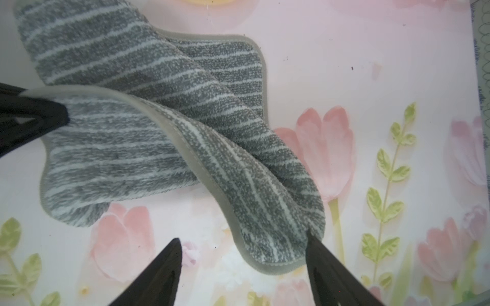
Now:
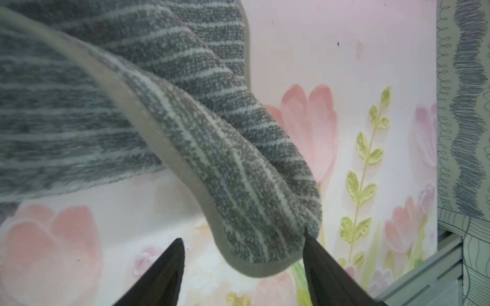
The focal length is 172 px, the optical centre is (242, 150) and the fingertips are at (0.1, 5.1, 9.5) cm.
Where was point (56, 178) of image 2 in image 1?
[131, 188]
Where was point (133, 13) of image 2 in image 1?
[180, 77]
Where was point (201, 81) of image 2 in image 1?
[225, 117]
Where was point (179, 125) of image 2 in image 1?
[208, 152]
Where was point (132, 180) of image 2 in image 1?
[176, 191]
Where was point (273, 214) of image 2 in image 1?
[278, 221]
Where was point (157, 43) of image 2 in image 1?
[195, 94]
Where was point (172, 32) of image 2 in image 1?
[204, 86]
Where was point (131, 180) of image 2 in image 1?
[175, 191]
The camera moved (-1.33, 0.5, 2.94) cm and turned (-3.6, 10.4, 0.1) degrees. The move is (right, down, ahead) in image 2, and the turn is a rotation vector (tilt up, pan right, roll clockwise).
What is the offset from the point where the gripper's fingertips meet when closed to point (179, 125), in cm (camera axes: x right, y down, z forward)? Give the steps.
In image 1: (208, 152)
Lens distortion: small, but non-square pixels can throw off triangulation
Depth ≈ 8.6 cm
Right of the camera = (x − centre x) × depth / focal length = (179 − 242) × 8.6 / 172 = -3.1 cm
Down from the camera = (y − centre y) × depth / focal length = (125 − 150) × 8.6 / 172 = -1.2 cm
From the fingertips = (right, down, depth) − fingertips = (-3.1, -1.2, 8.6) − (0.1, 5.1, 9.5) = (-3.2, -6.3, -0.9) cm
Would the fingertips close on that exact spot? no
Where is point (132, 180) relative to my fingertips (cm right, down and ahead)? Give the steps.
In image 1: (176, 191)
Lens distortion: small
With the camera's turn undone = (176, 191) rotated by (3.6, -10.4, -0.1) degrees = (138, 183)
Parallax in x = 138 − 132 = 6 px, too small to triangulate
Depth ≈ 12.4 cm
Right of the camera ≈ -8.0 cm
Down from the camera ≈ 2.0 cm
From the fingertips = (right, down, depth) − fingertips = (-8.0, 2.0, 12.4) − (0.1, 5.1, 9.5) = (-8.1, -3.1, 2.9) cm
Would the fingertips close on that exact spot? no
